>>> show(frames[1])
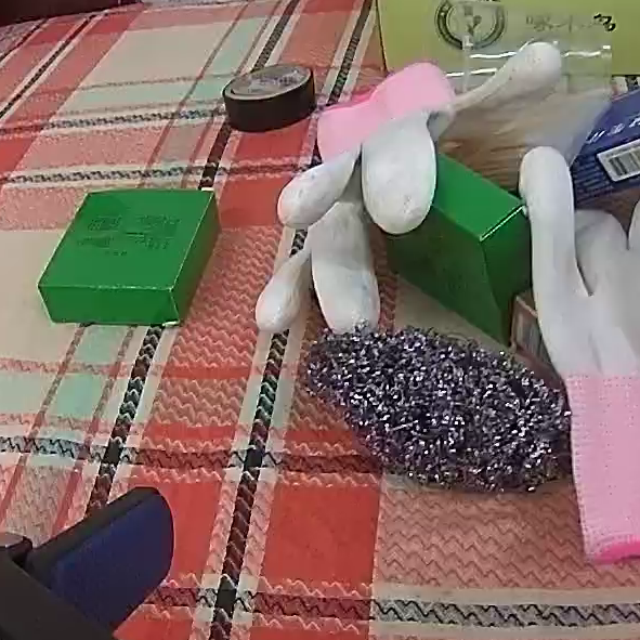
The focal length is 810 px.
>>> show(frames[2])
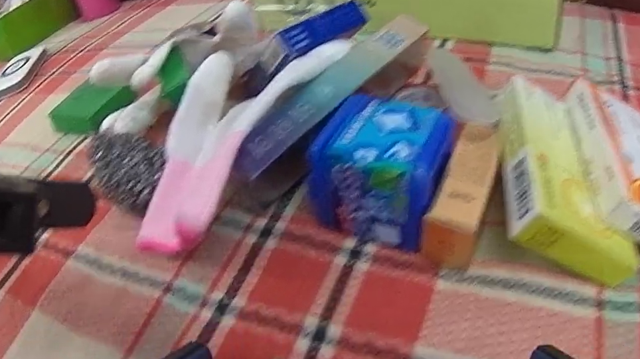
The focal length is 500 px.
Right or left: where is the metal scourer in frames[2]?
left
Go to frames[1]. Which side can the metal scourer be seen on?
right
